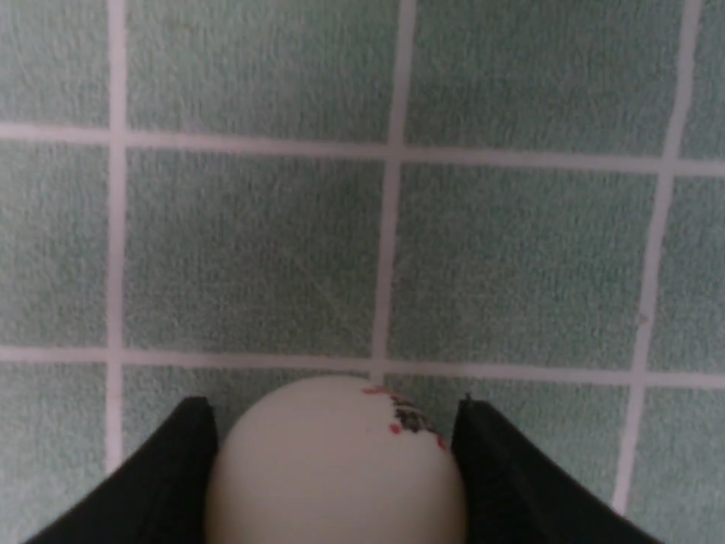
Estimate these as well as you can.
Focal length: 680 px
- Along the viewing direction, how far away is the spot at (272, 381)? Answer in a sentence.
- It's roughly 125 millimetres from the lens.
- how far away is the spot at (613, 43) from the camera in this shot
Tell me briefly.
- Maybe 123 millimetres.
- Quick one: depth of the spot at (692, 386)? Answer in a sentence.
- It's about 134 millimetres away.
- Depth-wise, the spot at (706, 312) or the spot at (108, 491): which comes first? Tell me briefly.
- The spot at (108, 491), I think.
- Find the distance between the spot at (370, 468) and the camera. Tell me briefly.
- Around 95 millimetres.
- Say the depth of the spot at (252, 462). Answer in a sentence.
- The camera is 97 millimetres from the spot at (252, 462).
